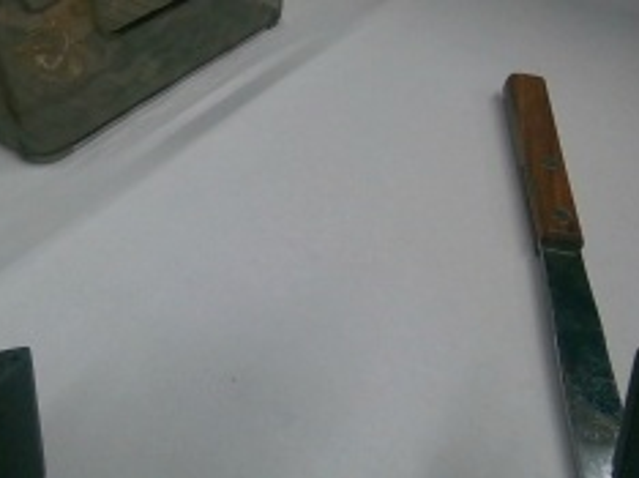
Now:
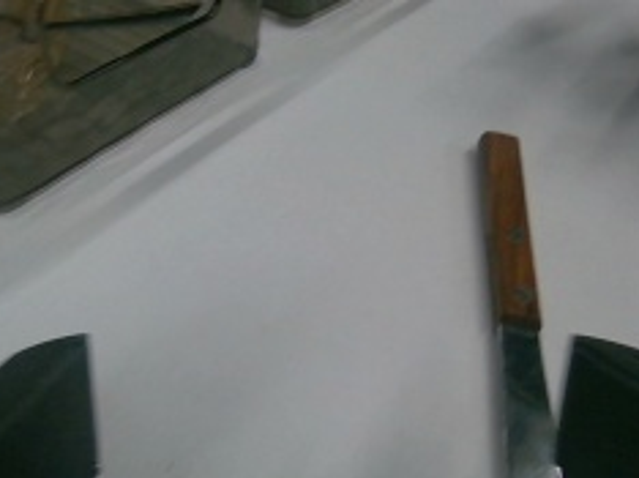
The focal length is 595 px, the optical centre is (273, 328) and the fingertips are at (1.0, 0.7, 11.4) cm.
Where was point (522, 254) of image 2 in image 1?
[559, 180]
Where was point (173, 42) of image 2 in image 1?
out of view
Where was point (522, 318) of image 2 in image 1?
[563, 237]
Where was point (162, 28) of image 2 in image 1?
out of view
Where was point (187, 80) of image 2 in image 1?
[217, 38]
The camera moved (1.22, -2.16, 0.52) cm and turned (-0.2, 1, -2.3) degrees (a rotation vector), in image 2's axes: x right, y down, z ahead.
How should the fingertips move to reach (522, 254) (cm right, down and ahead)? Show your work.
Match in image 1: (559, 180)
Lens distortion: small
Without the rotation = (559, 180) rotated by (0.2, -1, 2.3) degrees = (552, 190)
Disparity in y = 190 - 254 = -64 px
Pixels from centre = 190 - 328 = -138 px
Depth = (focal length * move down - pixels from centre * move ahead) / disparity = (595 * (-2.16) - (-138) * 0.52) / (-64) = (-1285.2 - (-71.76)) / (-64) = -1213.44 / (-64) = 19.0 cm
Right of the camera = (x - centre x) * depth / focal length = (522 - 273) * 19.0 / 595 = 8.0 cm
Down from the camera = (y - centre y) * depth / focal length = (254 - 328) * 19.0 / 595 = -2.4 cm
Offset = (right, down, depth) - fingertips = (8.0, -2.4, 19.0) - (1.0, 0.7, 11.4) = (7.0, -3.1, 7.6) cm
If I closed now, would that point be between the fingertips? no
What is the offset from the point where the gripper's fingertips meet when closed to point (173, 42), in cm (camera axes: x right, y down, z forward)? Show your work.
Match in image 1: out of view, so can't triangulate
Depth by eye ≈ 22.0 cm
Right of the camera = (x - centre x) * depth / focal length = (173 - 273) * 22.0 / 595 = -3.7 cm
Down from the camera = (y - centre y) * depth / focal length = (42 - 328) * 22.0 / 595 = -10.6 cm
Offset = (right, down, depth) - fingertips = (-3.7, -10.6, 22.0) - (1.0, 0.7, 11.4) = (-4.7, -11.3, 10.6) cm
If I closed now, would that point be between the fingertips? no
